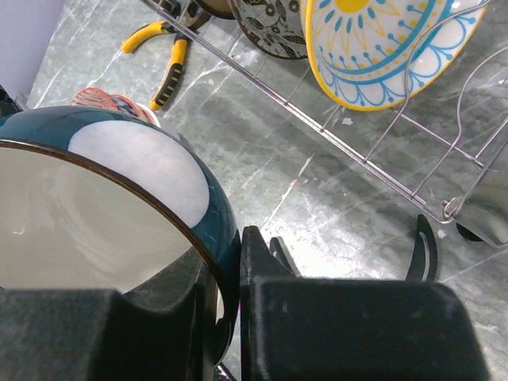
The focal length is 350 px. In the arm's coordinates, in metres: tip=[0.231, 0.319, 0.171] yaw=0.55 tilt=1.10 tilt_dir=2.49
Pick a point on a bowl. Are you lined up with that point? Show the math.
Bowl: pixel (347, 61)
Going straight down, the gripper lands at: (352, 230)
Error right in the image ≈ 0.030 m
Error up in the image ≈ 0.097 m
Image right, in the arm's axes = (cos(yaw), sin(yaw)) = (cos(0.55), sin(0.55)) = (0.853, 0.523)
Image up, in the arm's axes = (-sin(yaw), cos(yaw)) = (-0.523, 0.853)
Move = error right × image right + error up × image up = 0.030 × (0.853, 0.523) + 0.097 × (-0.523, 0.853) = (-0.025, 0.098) m
Target = tip + move = (0.231, 0.319) + (-0.025, 0.098) = (0.206, 0.417) m
Length of the move = √((-0.025)² + 0.098²) = 0.101 m
Lined up (within 0.02 m)? 0.101 ≥ 0.02, so no
